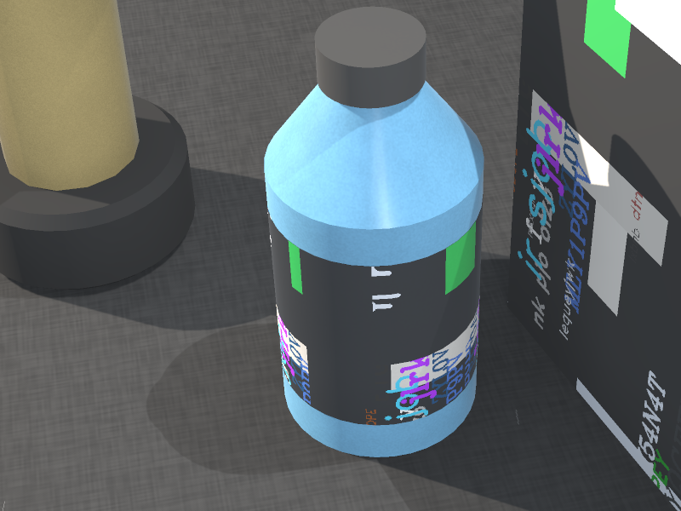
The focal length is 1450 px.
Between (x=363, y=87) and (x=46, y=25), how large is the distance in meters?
0.13

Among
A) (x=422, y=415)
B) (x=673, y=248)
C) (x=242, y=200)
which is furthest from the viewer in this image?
(x=242, y=200)

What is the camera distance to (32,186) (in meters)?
0.51

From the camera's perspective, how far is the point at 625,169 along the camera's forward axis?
15.67 inches

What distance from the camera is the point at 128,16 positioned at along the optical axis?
2.149ft

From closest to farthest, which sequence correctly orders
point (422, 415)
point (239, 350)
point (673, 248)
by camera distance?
point (673, 248), point (422, 415), point (239, 350)

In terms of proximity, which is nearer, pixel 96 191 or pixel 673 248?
pixel 673 248

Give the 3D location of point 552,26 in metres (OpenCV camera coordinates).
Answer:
(0.060, -0.065, 0.410)

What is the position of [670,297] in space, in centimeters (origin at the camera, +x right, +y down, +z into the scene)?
(9.1, 1.2, 39.7)

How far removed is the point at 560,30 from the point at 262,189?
0.18m

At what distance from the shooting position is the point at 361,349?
0.42 metres

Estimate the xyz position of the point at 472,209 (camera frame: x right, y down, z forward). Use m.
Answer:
(0.037, -0.013, 0.408)

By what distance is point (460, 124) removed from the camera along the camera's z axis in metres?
0.41

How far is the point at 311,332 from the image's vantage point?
0.43 m

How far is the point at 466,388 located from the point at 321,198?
3.75 inches

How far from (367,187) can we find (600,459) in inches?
4.92

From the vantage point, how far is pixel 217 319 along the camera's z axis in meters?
0.50

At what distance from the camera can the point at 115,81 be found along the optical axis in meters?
0.49

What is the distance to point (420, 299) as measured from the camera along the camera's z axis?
0.41 metres

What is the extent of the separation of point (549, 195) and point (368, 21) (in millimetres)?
89

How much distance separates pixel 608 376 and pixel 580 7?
4.72 inches

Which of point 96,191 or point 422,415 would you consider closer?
point 422,415
